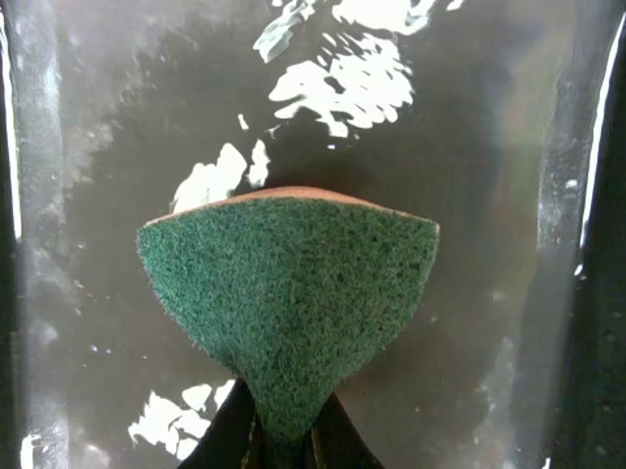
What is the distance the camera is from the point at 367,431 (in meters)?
0.140

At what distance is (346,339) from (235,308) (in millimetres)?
21

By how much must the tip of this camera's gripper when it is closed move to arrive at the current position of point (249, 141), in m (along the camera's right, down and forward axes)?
(-0.011, -0.062, 0.030)

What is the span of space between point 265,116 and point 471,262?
75 millimetres

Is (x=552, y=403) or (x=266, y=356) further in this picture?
(x=552, y=403)

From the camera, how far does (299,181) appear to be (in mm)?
126

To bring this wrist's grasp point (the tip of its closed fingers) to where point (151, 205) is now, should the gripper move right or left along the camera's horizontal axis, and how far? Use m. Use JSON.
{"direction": "left", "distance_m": 0.042}

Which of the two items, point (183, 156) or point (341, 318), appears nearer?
point (341, 318)

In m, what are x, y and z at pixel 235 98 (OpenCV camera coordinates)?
(-0.023, -0.040, 0.122)

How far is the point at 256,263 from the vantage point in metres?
0.078

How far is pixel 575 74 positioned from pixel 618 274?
5.6 cm

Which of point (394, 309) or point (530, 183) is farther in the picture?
point (530, 183)

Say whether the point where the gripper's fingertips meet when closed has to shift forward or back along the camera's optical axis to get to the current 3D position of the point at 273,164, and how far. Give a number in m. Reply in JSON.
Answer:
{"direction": "forward", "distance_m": 0.031}

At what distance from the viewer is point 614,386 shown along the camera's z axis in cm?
11.8

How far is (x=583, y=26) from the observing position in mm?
120

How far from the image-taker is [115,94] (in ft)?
0.399

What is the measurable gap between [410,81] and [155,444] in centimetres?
14.3

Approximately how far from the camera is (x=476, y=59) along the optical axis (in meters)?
0.121

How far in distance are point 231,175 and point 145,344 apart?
0.205 feet

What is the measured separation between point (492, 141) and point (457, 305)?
0.163 feet

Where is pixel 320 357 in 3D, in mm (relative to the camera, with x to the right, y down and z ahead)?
(1, 22, 77)

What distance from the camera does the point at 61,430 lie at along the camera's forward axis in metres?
0.139

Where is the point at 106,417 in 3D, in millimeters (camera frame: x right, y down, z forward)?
(-71, 63, 139)

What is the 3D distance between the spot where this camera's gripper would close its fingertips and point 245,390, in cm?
1.9

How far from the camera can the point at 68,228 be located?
5.04 inches
